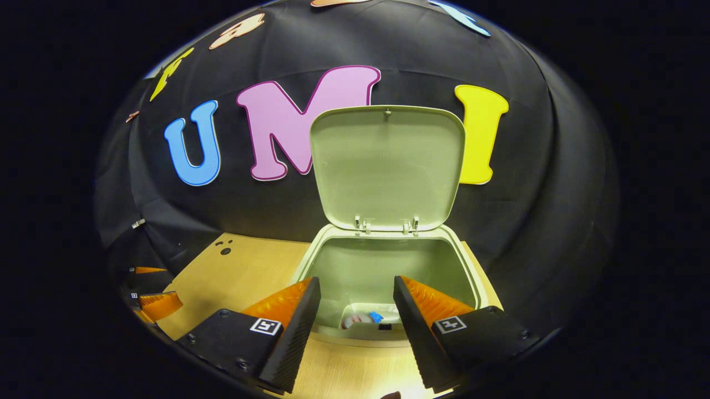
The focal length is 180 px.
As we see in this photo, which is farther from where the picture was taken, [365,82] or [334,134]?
[365,82]

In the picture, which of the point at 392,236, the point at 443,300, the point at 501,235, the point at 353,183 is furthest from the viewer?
the point at 501,235

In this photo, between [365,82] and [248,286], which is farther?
[248,286]

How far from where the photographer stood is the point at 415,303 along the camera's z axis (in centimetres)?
9.3

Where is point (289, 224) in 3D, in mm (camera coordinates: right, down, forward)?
(-233, 77, 589)

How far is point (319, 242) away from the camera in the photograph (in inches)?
9.83

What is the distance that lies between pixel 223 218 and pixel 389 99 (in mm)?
765

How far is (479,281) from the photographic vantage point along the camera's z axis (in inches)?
5.57

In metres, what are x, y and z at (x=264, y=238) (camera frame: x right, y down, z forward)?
(-0.408, 0.169, 0.707)

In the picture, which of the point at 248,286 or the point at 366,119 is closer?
the point at 366,119

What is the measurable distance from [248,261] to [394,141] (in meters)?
0.68

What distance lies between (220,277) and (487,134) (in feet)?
3.23

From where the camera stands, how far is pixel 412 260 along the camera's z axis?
0.33m

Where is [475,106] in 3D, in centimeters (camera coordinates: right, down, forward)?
(27.9, -26.1, 27.6)

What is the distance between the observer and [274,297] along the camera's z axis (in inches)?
3.80

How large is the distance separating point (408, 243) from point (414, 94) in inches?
13.64

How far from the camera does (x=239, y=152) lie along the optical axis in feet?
1.31

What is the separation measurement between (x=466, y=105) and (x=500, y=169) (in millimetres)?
230

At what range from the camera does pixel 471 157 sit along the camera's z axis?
14.32 inches

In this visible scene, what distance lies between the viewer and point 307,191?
477 millimetres

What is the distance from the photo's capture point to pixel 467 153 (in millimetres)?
359

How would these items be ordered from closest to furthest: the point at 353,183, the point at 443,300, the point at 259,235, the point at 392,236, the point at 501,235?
the point at 443,300, the point at 353,183, the point at 392,236, the point at 501,235, the point at 259,235

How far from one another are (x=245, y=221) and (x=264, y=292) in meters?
0.33
